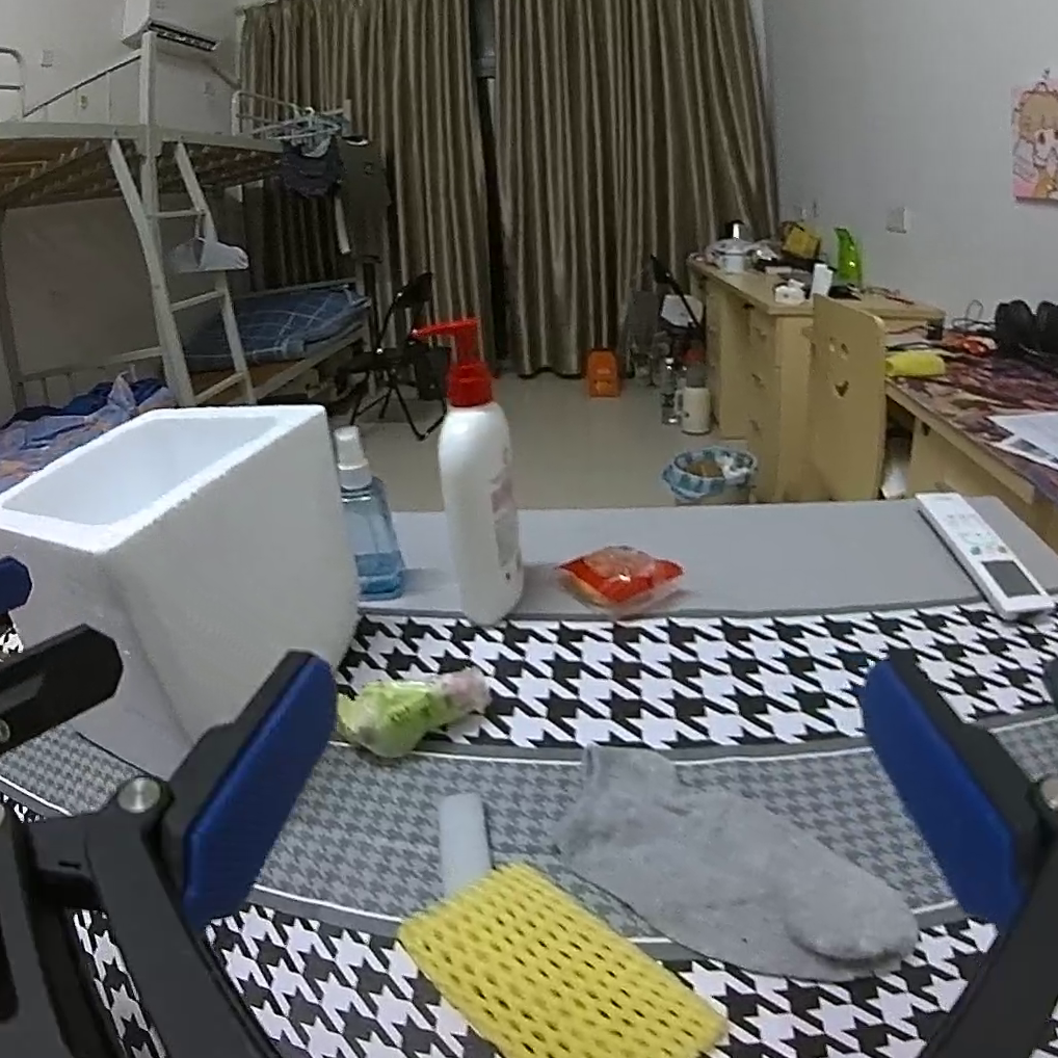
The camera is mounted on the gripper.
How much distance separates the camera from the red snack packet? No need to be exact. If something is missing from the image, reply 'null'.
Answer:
approximately 17 inches
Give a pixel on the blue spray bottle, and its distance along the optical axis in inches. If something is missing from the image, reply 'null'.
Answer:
<368, 522>, 17 inches
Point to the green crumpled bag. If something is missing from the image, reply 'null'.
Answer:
<397, 708>
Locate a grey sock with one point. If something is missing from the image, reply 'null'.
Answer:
<721, 857>
